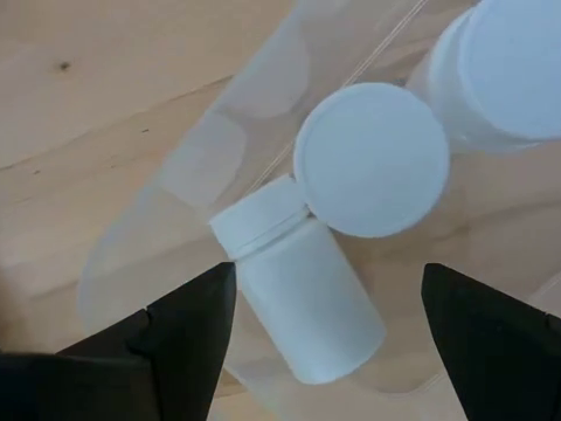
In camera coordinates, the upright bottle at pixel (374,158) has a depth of 9 cm.
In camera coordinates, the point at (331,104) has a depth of 10 cm.
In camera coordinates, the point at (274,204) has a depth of 13 cm.
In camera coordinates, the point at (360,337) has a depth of 13 cm.
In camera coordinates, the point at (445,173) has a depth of 9 cm.
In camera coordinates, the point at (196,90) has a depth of 17 cm.
